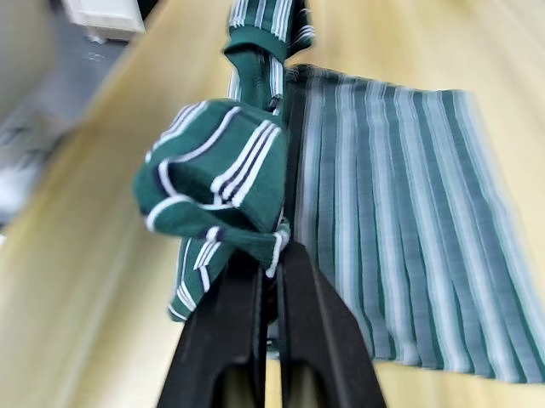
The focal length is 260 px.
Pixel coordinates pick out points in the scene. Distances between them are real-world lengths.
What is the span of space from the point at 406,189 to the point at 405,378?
152 mm

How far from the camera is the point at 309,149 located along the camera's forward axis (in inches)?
10.07

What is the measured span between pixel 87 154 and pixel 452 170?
0.345m

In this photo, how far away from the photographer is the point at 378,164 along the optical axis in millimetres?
251

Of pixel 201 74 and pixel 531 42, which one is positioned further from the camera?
pixel 531 42

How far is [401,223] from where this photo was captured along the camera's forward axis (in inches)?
8.63

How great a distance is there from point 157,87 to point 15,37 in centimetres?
13.5

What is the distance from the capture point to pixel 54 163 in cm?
22.9

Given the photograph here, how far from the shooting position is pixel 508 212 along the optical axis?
232mm

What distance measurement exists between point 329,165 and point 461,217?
123 mm

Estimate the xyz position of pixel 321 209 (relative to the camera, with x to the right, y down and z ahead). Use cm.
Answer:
(4.1, -0.8, 22.1)

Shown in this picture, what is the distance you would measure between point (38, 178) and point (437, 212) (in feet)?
1.133

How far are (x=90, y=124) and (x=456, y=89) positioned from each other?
0.423 meters

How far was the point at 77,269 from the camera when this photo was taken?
0.607ft

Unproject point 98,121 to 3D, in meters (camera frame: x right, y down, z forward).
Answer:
(-0.174, -0.097, 0.258)

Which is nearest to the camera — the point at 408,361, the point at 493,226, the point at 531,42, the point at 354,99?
the point at 408,361

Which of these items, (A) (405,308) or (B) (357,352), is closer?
(B) (357,352)

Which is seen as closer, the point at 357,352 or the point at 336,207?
the point at 357,352

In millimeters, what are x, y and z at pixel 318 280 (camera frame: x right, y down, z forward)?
(12, 16, 67)

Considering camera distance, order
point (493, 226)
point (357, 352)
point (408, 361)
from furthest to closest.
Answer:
point (493, 226)
point (408, 361)
point (357, 352)

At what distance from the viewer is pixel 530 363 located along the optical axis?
0.552 feet

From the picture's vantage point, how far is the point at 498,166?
0.263 metres

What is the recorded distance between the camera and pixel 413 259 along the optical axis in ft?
0.665
